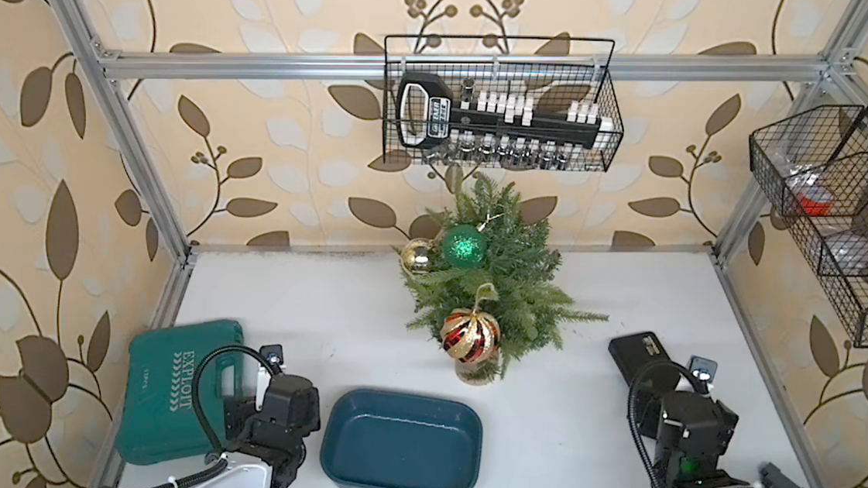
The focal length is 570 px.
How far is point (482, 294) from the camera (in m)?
0.69
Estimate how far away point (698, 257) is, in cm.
123.9
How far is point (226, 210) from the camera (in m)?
1.21
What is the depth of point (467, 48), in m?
0.93
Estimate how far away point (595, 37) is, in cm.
92.8
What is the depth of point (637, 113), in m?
1.00
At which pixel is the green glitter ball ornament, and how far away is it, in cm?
(465, 246), 71.8 cm
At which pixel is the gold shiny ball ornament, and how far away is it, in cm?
(418, 256), 79.8 cm
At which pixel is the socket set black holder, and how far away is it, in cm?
(427, 115), 86.8 cm
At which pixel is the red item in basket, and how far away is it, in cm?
(814, 201), 82.7 cm
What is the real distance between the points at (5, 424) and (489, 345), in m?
0.65
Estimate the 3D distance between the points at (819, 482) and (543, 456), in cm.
47.5
